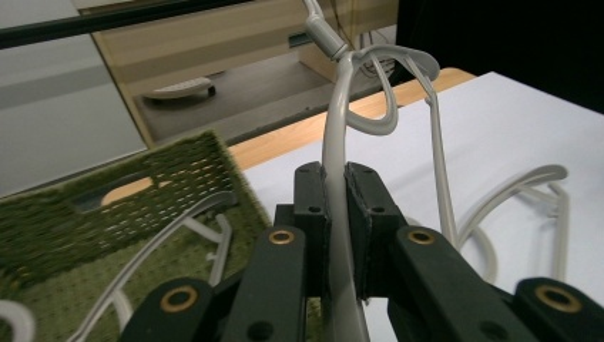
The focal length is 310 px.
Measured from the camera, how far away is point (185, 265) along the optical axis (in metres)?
0.350

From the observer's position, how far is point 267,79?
81.17 inches

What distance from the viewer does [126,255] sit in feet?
1.192

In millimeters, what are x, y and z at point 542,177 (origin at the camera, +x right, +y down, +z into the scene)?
(326, 9, 417)

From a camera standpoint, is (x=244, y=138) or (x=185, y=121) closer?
(x=244, y=138)

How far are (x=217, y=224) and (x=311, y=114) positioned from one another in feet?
4.553

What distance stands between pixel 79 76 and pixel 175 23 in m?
0.417

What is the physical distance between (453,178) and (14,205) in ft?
1.687

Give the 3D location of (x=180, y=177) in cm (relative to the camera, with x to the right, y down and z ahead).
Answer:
(-14.6, 0.8, 36.7)

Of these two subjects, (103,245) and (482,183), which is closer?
(103,245)

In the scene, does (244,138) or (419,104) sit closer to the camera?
(419,104)

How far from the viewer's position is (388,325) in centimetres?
29.7

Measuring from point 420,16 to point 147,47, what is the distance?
1.200 meters

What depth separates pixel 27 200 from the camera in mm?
299

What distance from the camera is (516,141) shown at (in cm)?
49.5

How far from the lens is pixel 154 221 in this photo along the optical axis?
378 millimetres

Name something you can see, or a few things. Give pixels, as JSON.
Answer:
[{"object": "held hanger", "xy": [342, 143]}]

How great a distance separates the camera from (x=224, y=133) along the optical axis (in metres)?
1.630
